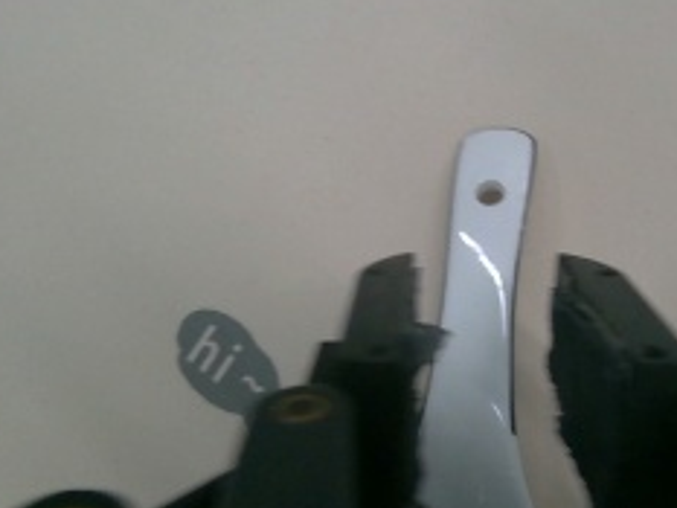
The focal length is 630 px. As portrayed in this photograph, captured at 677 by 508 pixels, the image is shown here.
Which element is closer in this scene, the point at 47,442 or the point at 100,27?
the point at 47,442

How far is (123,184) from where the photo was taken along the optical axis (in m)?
0.180

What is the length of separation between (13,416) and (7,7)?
127 millimetres

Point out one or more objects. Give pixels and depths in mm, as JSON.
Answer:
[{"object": "spoon handle", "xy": [477, 285], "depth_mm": 121}, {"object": "tray", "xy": [178, 114], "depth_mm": 181}]

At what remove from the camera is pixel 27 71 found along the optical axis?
0.669 feet

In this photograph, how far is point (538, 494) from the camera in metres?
0.114

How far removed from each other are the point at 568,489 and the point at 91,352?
0.120 meters

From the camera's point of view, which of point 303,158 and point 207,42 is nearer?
point 303,158

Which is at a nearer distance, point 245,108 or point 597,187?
point 597,187

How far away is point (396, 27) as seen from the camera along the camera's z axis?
0.541ft

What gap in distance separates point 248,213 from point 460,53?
0.067m

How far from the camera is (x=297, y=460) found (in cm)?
6.3

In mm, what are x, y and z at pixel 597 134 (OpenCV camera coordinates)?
(60, -28, 139)

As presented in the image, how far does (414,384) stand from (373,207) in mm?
80

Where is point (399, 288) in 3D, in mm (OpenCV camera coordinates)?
(9, 5, 94)

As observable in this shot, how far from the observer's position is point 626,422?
0.229 ft

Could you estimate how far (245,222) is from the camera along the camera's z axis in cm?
16.4

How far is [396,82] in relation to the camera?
0.161 meters
